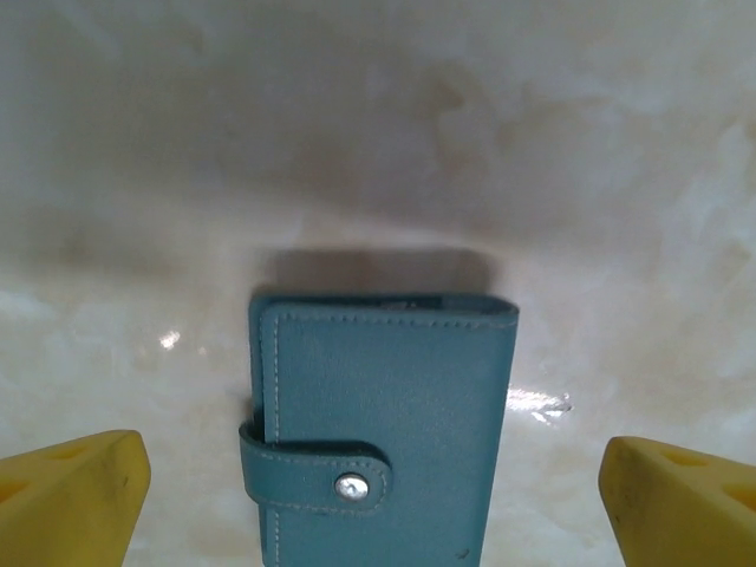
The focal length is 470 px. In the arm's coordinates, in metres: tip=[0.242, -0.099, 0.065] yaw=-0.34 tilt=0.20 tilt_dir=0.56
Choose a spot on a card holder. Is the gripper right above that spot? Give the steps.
Card holder: pixel (371, 434)
Going straight down, the gripper lands at: (357, 374)
Gap right in the picture ≈ 0.004 m
Gap up in the picture ≈ -0.019 m
Picture right, in the arm's axes = (cos(yaw), sin(yaw)) = (cos(-0.34), sin(-0.34)) = (0.943, -0.333)
Picture up, in the arm's axes = (-sin(yaw), cos(yaw)) = (0.333, 0.943)
Move = gap right × picture right + gap up × picture up = 0.004 × (0.943, -0.333) + (-0.019) × (0.333, 0.943) = (-0.003, -0.019) m
Goal = tip + move = (0.242, -0.099) + (-0.003, -0.019) = (0.239, -0.118) m
Distance to move = √((-0.003)² + (-0.019)²) = 0.019 m
Lined up (within 0.02 m)? 0.019 < 0.02, so yes
